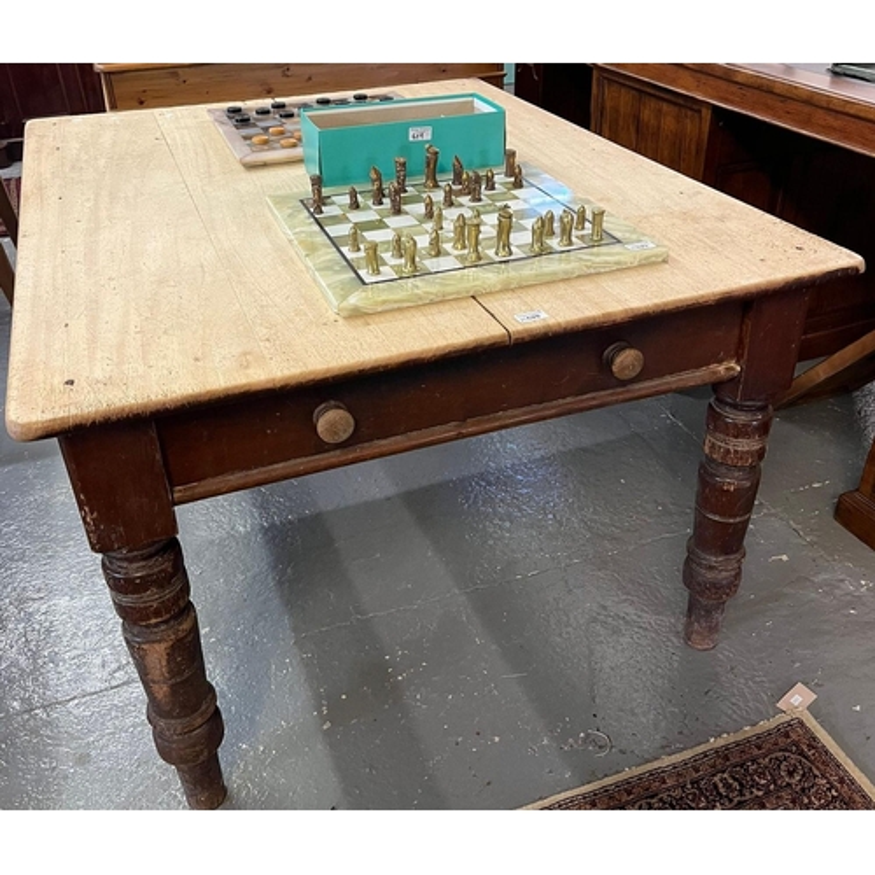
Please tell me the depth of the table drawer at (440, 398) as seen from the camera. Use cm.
Approximately 188.1 cm

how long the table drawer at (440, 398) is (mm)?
Approximately 807 mm

